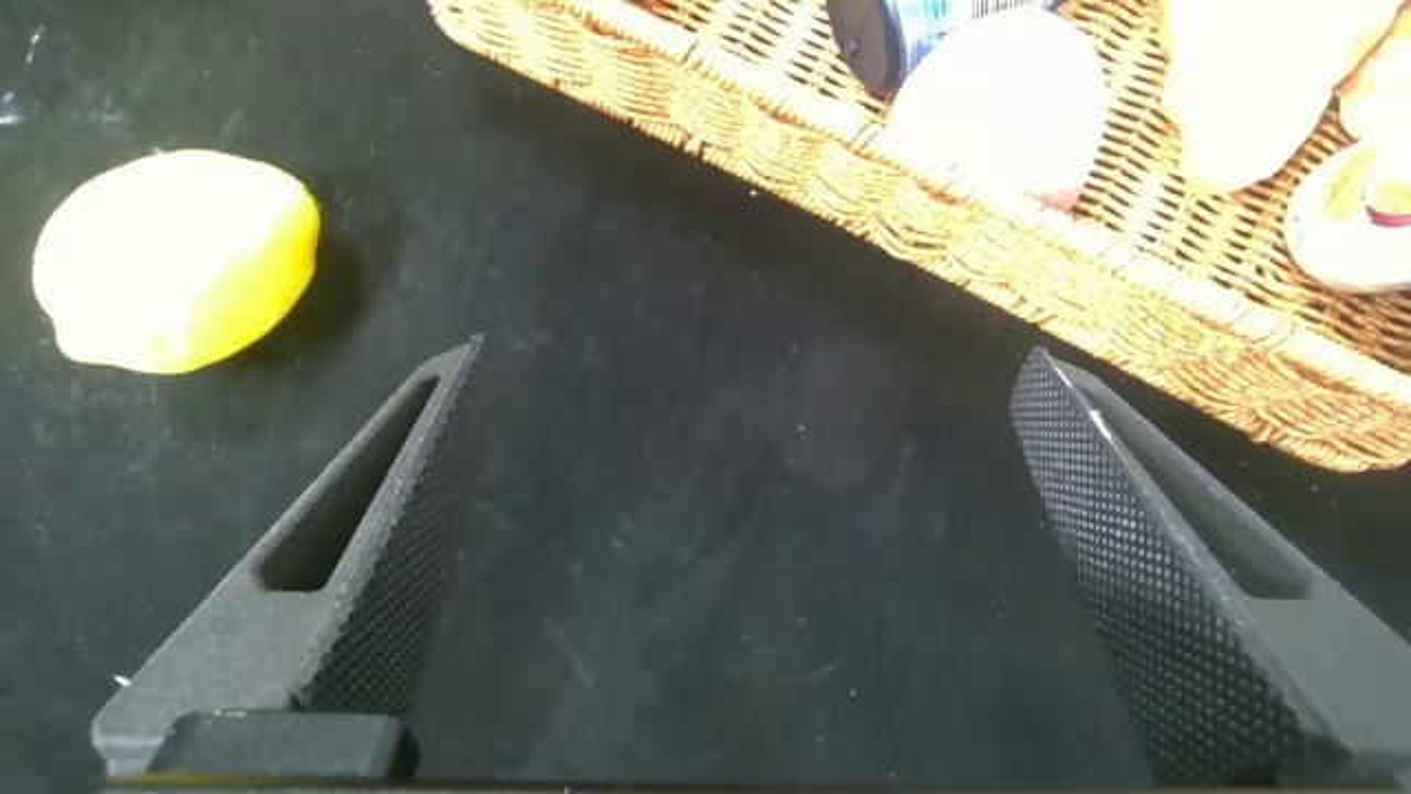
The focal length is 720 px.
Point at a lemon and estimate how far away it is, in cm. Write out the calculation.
Pixel: (179, 241)
Opposite edges: (176, 153), (176, 371)
Size in the image = 371 - 153 = 218 px
Physical size ≈ 7.4 cm
Distance from the camera = focal length · physical size / size in the image = 720 · 7.4 / 218 = 24.4 cm
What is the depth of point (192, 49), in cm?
28.8
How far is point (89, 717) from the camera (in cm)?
25.2
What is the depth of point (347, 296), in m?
0.271
